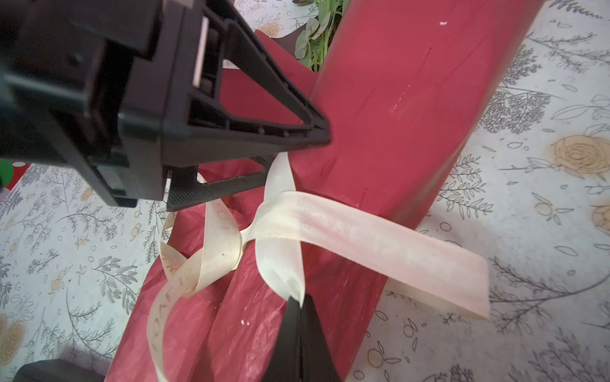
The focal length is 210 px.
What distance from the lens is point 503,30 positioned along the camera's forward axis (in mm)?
114

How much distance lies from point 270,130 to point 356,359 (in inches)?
5.47

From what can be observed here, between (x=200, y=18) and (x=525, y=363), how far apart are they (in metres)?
0.209

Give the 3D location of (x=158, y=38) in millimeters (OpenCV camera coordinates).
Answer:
(-42, -40, 63)

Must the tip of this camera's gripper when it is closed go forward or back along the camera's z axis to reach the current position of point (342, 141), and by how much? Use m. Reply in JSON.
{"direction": "forward", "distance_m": 0.026}

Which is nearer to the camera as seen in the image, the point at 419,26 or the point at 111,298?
the point at 419,26

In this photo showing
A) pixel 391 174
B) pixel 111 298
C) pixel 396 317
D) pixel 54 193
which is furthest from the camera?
pixel 54 193

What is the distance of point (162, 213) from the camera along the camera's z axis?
233 mm

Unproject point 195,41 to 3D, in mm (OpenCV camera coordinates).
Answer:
(-34, -43, 68)

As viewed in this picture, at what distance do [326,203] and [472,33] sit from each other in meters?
0.117

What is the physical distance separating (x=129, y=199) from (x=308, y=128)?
0.351 feet

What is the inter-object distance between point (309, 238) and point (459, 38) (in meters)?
0.128

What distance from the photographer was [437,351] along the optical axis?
0.406 feet

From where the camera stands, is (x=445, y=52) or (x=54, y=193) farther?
(x=54, y=193)

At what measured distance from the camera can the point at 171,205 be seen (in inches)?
4.70

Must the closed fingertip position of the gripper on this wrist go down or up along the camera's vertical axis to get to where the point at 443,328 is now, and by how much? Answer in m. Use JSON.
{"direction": "down", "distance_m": 0.028}

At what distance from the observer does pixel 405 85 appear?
120mm

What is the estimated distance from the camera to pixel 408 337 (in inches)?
5.12

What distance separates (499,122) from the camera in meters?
0.159

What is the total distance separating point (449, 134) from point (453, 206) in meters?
0.058

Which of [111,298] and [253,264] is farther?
[111,298]

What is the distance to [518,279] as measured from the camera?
0.124 metres

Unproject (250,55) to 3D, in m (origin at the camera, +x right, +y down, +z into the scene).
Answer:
(-0.022, -0.054, 0.095)

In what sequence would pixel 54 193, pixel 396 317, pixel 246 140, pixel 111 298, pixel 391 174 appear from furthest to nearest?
pixel 54 193 > pixel 111 298 > pixel 396 317 > pixel 391 174 > pixel 246 140

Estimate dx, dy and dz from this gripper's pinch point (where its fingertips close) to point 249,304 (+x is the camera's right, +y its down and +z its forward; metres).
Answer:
(-0.025, 0.006, 0.014)

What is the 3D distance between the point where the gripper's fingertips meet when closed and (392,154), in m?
0.085

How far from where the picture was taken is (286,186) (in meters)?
0.108
